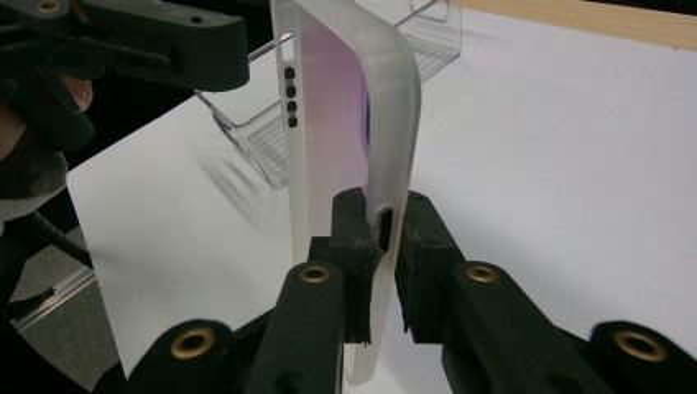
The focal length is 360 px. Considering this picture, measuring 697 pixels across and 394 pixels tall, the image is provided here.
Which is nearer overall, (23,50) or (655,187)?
(23,50)

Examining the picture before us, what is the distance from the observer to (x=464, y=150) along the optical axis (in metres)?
0.294

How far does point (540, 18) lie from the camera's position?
0.414m

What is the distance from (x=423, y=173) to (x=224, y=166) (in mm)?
197

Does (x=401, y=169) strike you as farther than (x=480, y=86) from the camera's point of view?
No

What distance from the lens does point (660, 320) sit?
18.5 cm

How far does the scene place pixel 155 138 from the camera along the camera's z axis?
0.422 metres

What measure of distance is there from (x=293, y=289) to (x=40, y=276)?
59.57 inches

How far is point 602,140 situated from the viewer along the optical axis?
26.6 cm

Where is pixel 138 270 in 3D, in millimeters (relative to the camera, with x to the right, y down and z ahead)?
(-174, 62, 297)

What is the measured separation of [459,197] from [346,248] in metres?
0.208

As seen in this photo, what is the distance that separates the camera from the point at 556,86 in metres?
0.315

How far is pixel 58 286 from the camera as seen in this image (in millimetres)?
1123

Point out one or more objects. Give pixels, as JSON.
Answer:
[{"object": "phone case", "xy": [346, 123]}]

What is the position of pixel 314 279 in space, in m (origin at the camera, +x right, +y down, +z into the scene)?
(-0.006, 0.016, 0.069)

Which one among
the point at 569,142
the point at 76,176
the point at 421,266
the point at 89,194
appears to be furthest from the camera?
the point at 76,176

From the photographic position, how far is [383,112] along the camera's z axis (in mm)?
69
